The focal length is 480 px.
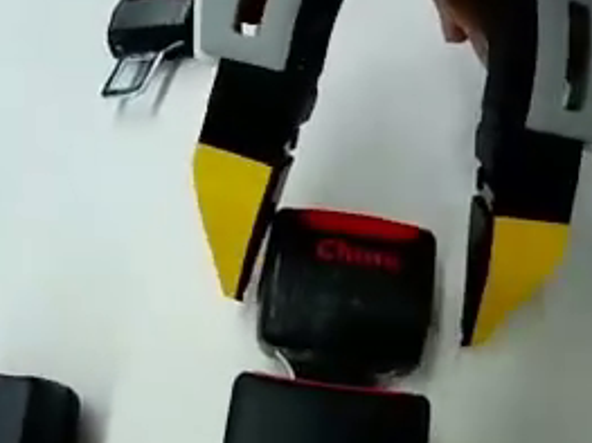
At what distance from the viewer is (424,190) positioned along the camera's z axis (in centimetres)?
18.1

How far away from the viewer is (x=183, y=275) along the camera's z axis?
160mm

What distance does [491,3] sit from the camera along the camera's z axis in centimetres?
10.8

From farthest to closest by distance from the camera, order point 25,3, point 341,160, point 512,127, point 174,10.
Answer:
point 25,3 → point 174,10 → point 341,160 → point 512,127

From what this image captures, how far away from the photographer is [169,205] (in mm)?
176

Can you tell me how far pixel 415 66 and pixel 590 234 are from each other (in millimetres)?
113

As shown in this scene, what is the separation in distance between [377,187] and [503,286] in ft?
0.231

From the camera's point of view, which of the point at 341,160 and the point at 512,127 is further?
the point at 341,160

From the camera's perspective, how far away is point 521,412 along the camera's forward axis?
0.135m

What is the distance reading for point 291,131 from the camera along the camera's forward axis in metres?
0.121

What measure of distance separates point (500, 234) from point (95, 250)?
13.6cm

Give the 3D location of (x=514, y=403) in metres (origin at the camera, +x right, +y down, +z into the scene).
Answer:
(0.072, 0.056, 0.136)

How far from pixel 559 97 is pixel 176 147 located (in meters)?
0.144

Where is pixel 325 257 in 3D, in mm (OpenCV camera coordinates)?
(8, 10, 133)

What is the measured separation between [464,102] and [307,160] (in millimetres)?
84

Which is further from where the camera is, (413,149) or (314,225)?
(413,149)

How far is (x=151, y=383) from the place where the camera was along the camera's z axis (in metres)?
0.140

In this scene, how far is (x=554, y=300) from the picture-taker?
0.157m

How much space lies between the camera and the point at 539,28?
0.302 ft

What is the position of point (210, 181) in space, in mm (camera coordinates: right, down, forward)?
(-22, -11, 126)

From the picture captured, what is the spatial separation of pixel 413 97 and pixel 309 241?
0.111 meters

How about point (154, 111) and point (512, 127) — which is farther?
point (154, 111)

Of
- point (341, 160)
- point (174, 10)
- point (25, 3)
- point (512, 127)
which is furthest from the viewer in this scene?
point (25, 3)
